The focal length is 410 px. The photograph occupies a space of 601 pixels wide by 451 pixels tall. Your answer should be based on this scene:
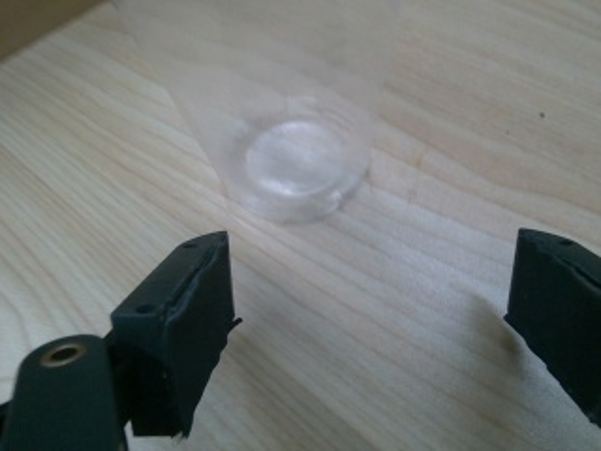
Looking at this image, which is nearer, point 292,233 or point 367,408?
point 367,408

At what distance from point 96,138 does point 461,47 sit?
0.469ft

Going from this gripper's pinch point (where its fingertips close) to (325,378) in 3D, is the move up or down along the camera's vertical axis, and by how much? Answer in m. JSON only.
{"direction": "down", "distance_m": 0.032}

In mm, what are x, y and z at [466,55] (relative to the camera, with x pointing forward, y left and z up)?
(157, -66, 68)

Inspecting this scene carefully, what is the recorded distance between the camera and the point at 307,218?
125 mm

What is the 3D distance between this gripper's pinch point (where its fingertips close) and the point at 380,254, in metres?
0.008

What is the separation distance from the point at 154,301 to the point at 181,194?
75mm

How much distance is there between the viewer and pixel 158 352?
2.46 inches

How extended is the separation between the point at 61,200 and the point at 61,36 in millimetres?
91

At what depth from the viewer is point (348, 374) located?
4.00 inches

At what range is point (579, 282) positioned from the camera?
65mm

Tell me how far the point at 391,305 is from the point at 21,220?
118 millimetres

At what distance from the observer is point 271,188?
0.117 m

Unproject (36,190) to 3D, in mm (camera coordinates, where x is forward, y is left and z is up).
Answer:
(142, 86, 11)

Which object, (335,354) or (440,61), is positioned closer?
(335,354)

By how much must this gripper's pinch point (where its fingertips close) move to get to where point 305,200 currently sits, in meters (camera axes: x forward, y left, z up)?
(0.010, 0.017, 0.014)

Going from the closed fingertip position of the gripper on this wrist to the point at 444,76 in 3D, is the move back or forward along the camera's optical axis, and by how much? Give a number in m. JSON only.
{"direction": "forward", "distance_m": 0.040}

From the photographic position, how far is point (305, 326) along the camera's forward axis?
0.109m

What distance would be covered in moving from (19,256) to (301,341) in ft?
0.293

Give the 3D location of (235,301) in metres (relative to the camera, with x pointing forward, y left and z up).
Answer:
(0.115, 0.018, -0.021)

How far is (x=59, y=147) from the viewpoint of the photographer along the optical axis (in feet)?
0.495

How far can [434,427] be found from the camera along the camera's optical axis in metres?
0.093

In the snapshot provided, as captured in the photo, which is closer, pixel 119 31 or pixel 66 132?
pixel 66 132

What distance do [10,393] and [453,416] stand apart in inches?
4.32

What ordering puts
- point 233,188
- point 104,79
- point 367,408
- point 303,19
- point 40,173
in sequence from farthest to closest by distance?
1. point 104,79
2. point 40,173
3. point 233,188
4. point 367,408
5. point 303,19

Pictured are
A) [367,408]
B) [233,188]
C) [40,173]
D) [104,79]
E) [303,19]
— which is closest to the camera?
[303,19]

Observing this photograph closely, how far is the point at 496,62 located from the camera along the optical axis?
0.153m
